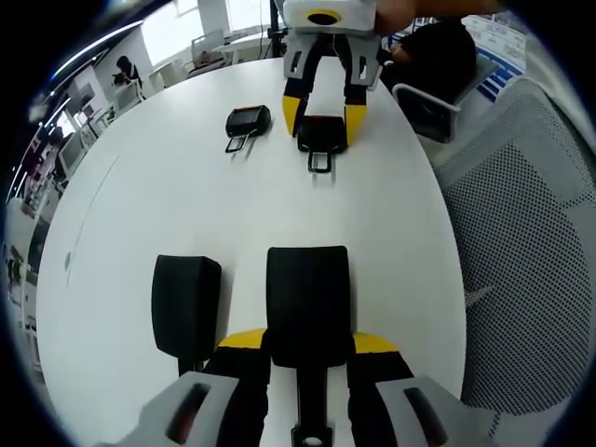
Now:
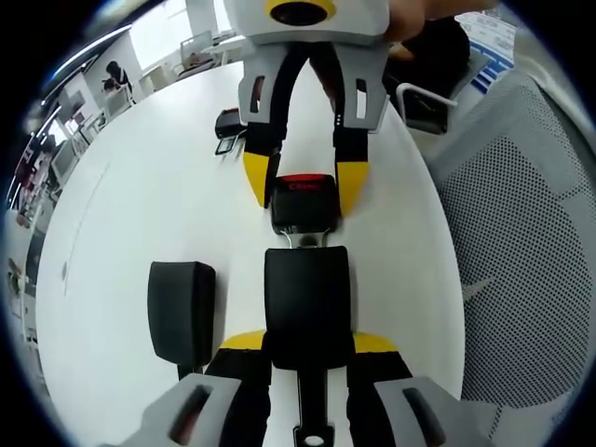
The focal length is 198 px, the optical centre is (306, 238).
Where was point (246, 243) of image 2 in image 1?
[253, 241]
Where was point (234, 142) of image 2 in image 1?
[244, 141]
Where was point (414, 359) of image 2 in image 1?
[416, 361]
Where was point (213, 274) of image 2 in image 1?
[219, 269]
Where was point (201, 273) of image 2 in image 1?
[207, 268]
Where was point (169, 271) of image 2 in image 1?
[175, 265]
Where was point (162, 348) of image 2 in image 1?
[164, 342]
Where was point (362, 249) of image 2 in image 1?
[368, 251]
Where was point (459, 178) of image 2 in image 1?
[465, 185]
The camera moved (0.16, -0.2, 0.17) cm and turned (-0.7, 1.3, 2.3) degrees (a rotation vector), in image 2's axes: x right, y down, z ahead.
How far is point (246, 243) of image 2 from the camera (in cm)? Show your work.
Match in image 1: (253, 241)
Lens distortion: small
Corrected for the turn = (253, 241) rotated by (0.7, -1.3, -2.3) degrees = (248, 241)
Shift in x = 248 - 246 = 2 px, too small to triangulate
Estimated depth ~ 15.2 cm
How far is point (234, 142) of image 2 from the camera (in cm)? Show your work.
Match in image 1: (244, 141)
Lens distortion: too large to triangulate
Estimated depth ~ 19.7 cm
